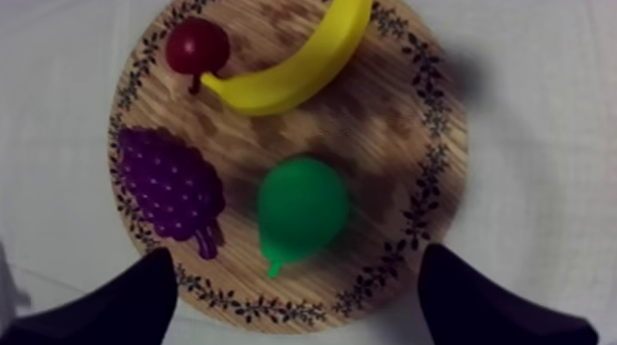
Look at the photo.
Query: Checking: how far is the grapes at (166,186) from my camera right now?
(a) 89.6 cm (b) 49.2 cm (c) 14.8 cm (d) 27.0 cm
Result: (d) 27.0 cm
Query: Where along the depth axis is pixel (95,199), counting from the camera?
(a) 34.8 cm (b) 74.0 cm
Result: (a) 34.8 cm
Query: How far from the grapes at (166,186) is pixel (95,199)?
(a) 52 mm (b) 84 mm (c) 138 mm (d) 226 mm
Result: (c) 138 mm
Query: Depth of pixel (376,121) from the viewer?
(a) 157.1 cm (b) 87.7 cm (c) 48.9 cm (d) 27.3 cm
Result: (d) 27.3 cm
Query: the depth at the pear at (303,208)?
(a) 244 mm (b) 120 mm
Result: (a) 244 mm
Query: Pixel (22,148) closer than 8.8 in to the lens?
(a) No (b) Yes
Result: (a) No
